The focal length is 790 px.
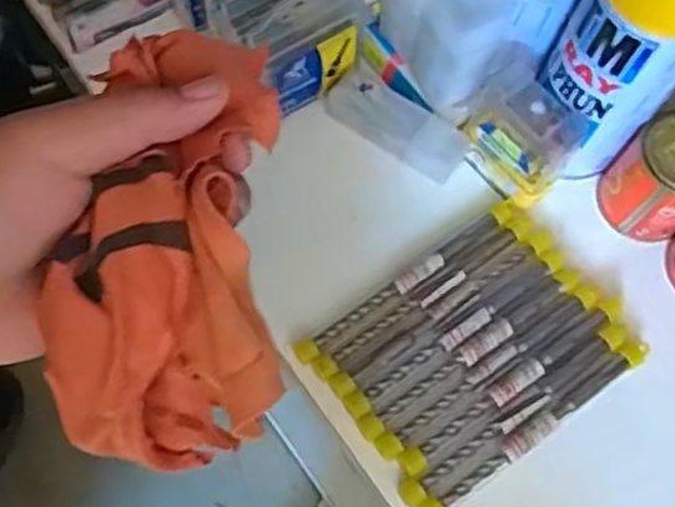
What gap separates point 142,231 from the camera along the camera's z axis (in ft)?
0.812

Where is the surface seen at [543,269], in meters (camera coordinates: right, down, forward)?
(0.122, 0.009, 0.483)

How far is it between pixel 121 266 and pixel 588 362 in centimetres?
31.1

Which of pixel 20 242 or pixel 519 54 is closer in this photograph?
pixel 20 242

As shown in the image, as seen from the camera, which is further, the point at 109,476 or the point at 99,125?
the point at 109,476

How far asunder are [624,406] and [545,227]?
12.9 centimetres

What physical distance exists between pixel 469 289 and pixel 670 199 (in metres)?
0.121

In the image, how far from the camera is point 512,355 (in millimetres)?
464

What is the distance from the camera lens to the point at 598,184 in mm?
507

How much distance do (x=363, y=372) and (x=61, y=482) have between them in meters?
0.410

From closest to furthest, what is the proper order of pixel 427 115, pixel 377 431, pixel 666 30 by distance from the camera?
1. pixel 666 30
2. pixel 377 431
3. pixel 427 115

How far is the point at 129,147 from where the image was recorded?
0.841 ft

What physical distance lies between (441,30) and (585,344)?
19.8 cm

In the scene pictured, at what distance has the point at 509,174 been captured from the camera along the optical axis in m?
0.485

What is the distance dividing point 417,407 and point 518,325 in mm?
77

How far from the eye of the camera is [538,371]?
46.1 centimetres

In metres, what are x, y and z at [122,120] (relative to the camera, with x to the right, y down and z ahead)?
(-0.070, -0.043, 0.252)

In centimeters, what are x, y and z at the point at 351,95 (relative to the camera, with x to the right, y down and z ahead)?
(0.9, -10.0, 49.8)

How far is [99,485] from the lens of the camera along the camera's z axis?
0.732 meters

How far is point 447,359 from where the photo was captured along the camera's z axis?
1.515 ft

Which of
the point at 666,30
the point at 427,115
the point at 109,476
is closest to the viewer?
the point at 666,30

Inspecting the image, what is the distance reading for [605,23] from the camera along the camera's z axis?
15.53 inches
